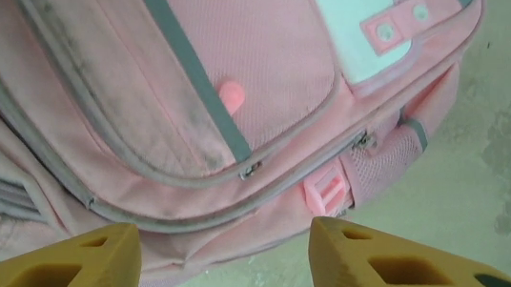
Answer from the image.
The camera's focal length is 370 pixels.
* **gripper lateral delta to the bag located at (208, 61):** 7 mm left
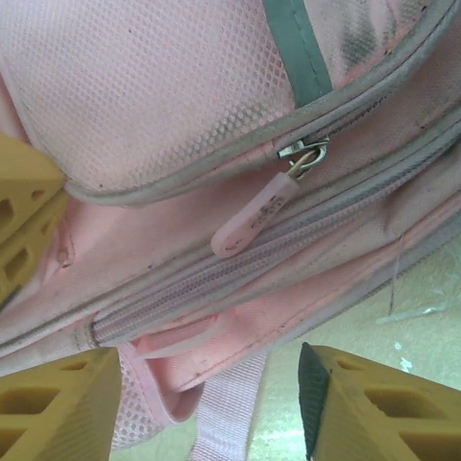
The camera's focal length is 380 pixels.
* **gripper lateral delta to the strap located at (226, 410):** 6 mm right
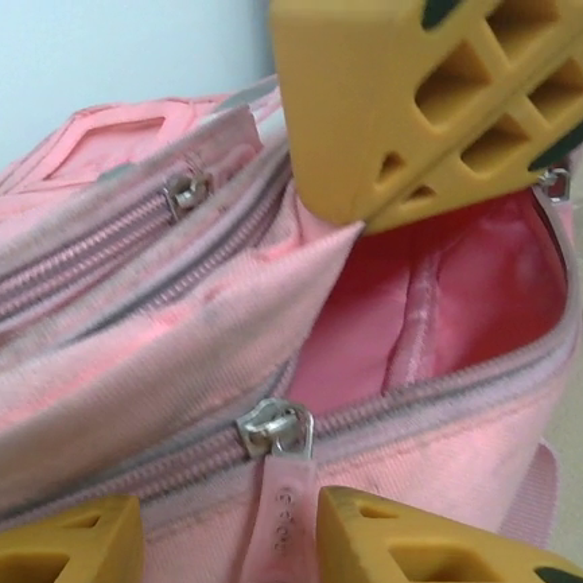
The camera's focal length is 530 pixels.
* **gripper lateral delta to the bag located at (191, 346):** 6 mm left
